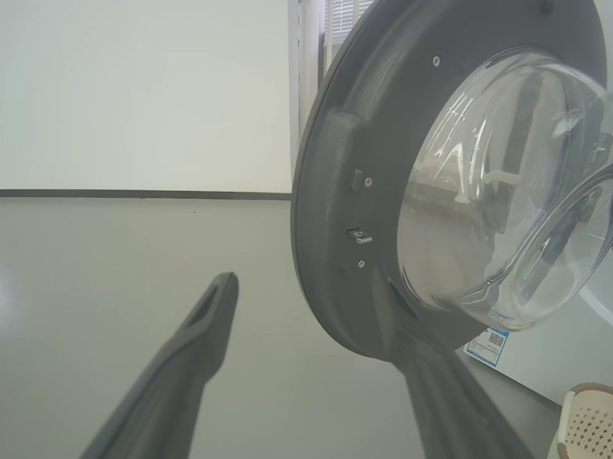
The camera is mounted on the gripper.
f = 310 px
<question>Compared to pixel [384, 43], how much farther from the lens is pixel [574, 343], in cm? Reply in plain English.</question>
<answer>Along the optical axis, pixel [574, 343] is offset behind pixel [384, 43] by 31.8 centimeters.</answer>
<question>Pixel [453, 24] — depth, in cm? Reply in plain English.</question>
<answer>The camera is separated from pixel [453, 24] by 23.1 centimeters.</answer>
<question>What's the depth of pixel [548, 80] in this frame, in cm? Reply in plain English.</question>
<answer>Measured from the camera, pixel [548, 80] is 25.6 centimeters away.</answer>
